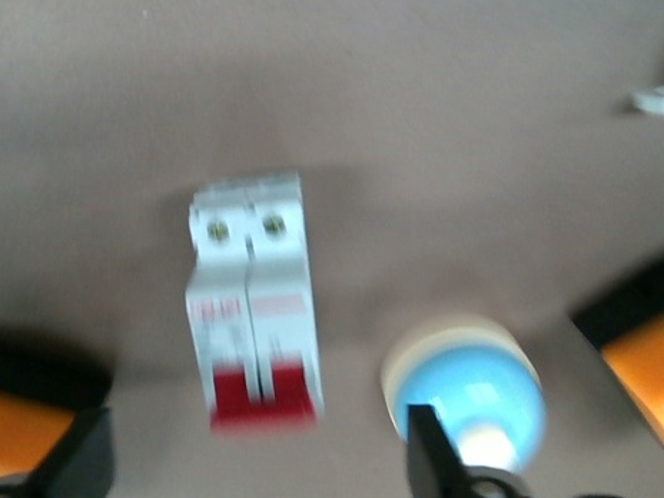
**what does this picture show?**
a blurry view of a white circuit breaker with a red switch and a round blue and cream object on a plain grey-brown surface, with black and orange parts at the edges.

**What's the camera's distance to the breaker near (254,304)?**
160 millimeters

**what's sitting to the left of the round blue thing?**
a white breaker with a red switch

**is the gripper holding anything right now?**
it doesn't look like it's holding anything.

**Looking at this photo, would you say the spot at pixel (86,76) is nearer to the camera than the spot at pixel (105,485)?**
nope

**How far back from the spot at pixel (274,265) is the spot at pixel (392,199) along the optical axis?**
48 millimeters

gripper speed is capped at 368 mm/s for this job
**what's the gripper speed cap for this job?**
it's capped at 368 mm/s.

